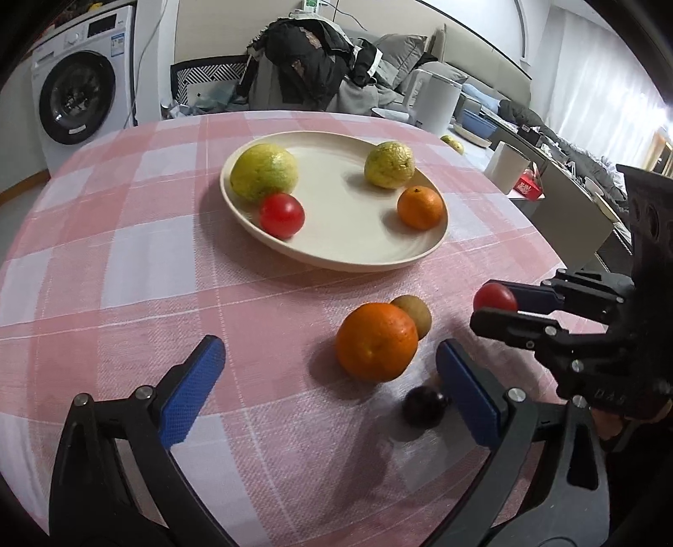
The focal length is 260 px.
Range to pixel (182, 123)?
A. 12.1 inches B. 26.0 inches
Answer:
A
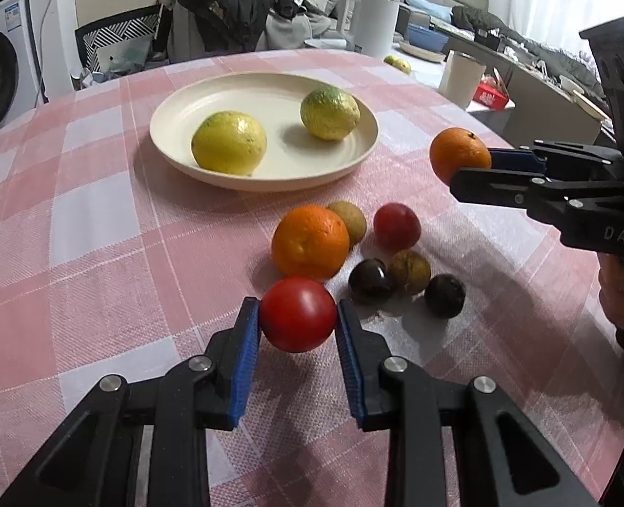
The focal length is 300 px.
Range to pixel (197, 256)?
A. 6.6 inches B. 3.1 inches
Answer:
A
